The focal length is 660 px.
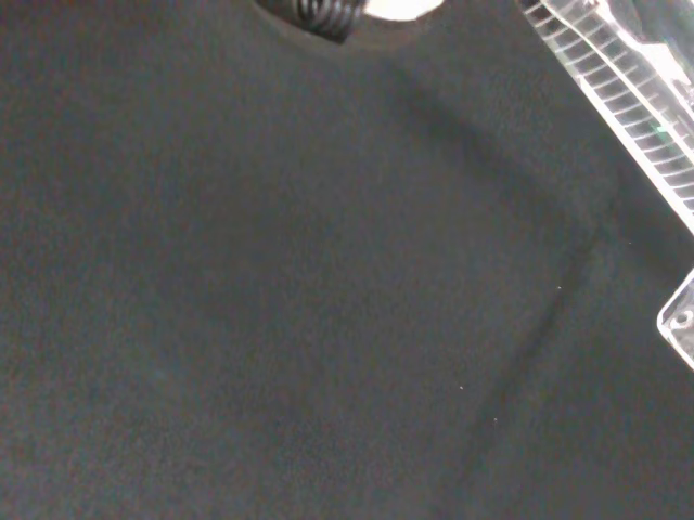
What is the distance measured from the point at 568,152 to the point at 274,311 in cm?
14.7

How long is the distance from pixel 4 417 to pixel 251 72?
0.144m

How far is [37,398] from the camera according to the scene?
0.214m

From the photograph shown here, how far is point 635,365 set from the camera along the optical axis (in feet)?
0.960

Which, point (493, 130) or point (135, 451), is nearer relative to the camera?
point (135, 451)

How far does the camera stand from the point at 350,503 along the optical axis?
0.245 metres

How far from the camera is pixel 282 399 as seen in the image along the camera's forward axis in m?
0.240

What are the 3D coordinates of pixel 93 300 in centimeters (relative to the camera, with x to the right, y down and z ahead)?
(-8.5, 1.3, 22.2)

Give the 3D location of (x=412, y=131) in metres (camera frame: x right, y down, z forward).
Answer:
(0.025, -0.052, 0.267)

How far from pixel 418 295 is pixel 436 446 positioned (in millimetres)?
59

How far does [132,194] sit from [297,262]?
62 mm

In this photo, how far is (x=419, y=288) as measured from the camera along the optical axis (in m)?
0.262

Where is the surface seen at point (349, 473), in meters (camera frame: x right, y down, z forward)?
(0.000, 0.079, 0.246)

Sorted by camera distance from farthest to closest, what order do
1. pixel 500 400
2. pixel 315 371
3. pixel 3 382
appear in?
pixel 500 400
pixel 315 371
pixel 3 382

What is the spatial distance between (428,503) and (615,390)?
0.097 m

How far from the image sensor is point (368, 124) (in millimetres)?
260

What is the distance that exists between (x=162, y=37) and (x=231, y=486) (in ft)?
0.527

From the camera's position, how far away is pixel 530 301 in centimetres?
27.8

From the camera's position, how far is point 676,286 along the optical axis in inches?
11.93

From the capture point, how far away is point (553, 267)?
283 mm

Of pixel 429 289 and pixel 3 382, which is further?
pixel 429 289

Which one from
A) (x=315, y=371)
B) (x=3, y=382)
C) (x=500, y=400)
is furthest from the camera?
(x=500, y=400)

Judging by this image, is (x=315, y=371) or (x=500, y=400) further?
(x=500, y=400)
